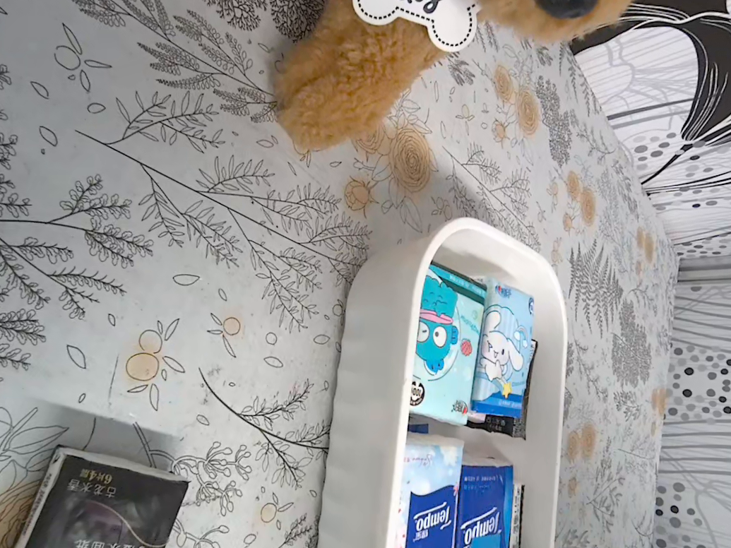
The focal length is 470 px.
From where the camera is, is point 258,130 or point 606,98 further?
point 606,98

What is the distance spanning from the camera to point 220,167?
22.8cm

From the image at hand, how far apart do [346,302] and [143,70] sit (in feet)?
0.459

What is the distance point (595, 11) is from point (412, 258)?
11.5 centimetres

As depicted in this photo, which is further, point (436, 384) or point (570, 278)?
point (570, 278)

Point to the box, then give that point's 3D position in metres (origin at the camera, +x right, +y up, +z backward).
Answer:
(348, 468), at (-0.008, -0.092, -0.235)

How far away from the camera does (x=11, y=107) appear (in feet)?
0.571

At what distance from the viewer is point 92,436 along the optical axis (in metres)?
0.183

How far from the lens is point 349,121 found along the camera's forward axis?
243 mm

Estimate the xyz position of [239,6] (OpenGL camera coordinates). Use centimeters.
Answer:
(-6.0, 12.0, -24.0)

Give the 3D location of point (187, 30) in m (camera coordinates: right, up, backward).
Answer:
(-0.079, 0.100, -0.220)

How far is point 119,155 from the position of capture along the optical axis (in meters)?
0.198

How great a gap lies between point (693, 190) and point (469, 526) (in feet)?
2.046

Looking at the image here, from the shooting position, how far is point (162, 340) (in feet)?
0.669

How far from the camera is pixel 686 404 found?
76.8 centimetres

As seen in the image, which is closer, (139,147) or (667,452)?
(139,147)

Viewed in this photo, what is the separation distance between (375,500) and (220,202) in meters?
0.147

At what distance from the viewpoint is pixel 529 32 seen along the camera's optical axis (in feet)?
0.539
